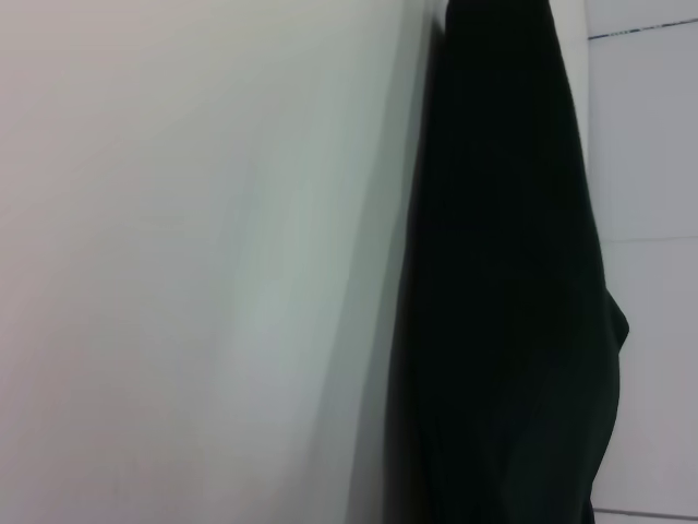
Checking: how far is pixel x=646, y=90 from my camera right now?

The depth is 105.3 cm.

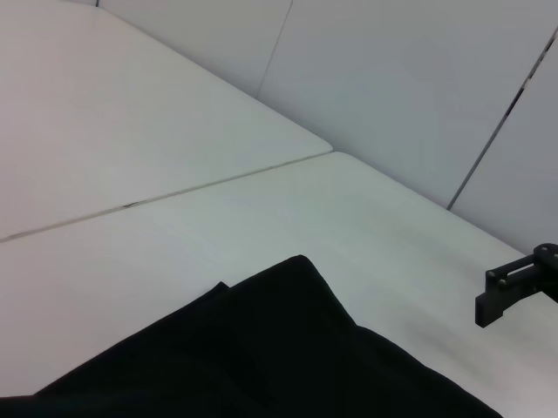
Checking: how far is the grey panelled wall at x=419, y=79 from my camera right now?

The depth is 78.5 cm.

